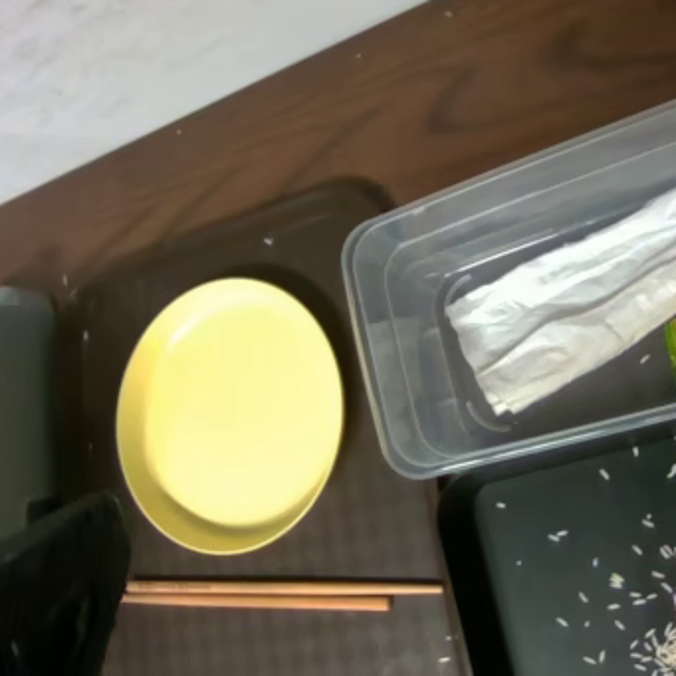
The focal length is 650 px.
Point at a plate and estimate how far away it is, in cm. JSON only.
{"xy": [228, 407], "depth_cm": 45.9}
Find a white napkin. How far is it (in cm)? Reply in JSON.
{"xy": [546, 322], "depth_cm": 37.7}
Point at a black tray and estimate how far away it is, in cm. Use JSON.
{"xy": [524, 573], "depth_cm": 37.3}
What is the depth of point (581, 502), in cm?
36.8
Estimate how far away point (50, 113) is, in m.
0.49
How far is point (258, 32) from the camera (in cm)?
45.6
